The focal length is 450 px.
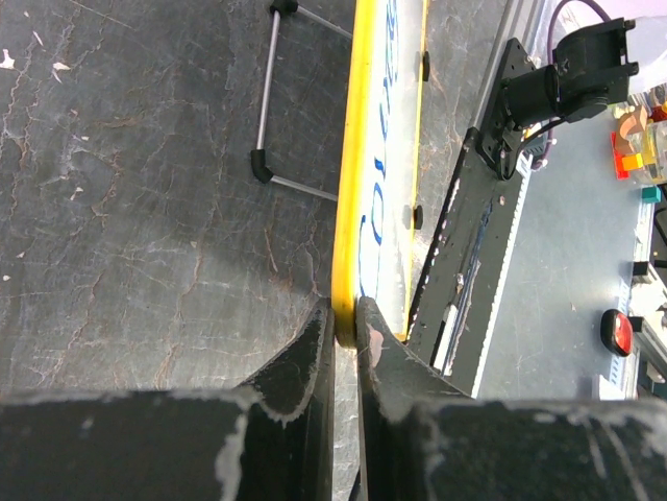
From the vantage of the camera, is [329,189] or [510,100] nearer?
[329,189]

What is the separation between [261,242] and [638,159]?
0.788 m

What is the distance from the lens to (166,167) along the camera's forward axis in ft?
0.985

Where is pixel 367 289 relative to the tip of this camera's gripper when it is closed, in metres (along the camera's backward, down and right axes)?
(-0.002, -0.006, 0.007)

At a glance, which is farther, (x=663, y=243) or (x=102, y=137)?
(x=663, y=243)

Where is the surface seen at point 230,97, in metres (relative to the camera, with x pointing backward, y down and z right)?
(-0.333, -0.112, -0.075)

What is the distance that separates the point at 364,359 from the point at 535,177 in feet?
1.944

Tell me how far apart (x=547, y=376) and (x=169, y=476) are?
642 millimetres

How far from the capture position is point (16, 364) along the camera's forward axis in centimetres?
24.3

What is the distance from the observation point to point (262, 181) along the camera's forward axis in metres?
0.342

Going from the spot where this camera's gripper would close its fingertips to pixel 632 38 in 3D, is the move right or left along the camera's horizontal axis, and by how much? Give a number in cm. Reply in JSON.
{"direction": "right", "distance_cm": 29.5}

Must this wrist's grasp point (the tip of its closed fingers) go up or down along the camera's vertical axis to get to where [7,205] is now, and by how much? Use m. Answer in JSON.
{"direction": "up", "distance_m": 0.043}

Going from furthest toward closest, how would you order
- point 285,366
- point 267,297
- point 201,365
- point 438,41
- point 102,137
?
point 438,41 → point 267,297 → point 201,365 → point 102,137 → point 285,366

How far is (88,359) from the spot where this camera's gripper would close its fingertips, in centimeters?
19.0

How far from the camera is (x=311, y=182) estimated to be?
1.217ft

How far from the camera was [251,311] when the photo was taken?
329 millimetres

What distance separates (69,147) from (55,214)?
0.040 metres

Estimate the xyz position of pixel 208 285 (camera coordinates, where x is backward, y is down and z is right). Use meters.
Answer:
(-0.311, 0.024, -0.085)

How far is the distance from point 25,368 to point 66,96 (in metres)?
0.155

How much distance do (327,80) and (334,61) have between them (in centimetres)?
2.2

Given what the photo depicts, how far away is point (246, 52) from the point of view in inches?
13.58

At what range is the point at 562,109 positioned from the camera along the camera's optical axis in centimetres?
50.2

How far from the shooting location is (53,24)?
0.267m

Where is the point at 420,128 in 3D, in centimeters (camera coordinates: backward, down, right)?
(-46.7, -12.7, 9.1)

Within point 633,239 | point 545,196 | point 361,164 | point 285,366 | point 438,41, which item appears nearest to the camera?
point 285,366

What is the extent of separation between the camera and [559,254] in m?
0.632

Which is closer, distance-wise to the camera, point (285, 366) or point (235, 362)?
point (285, 366)
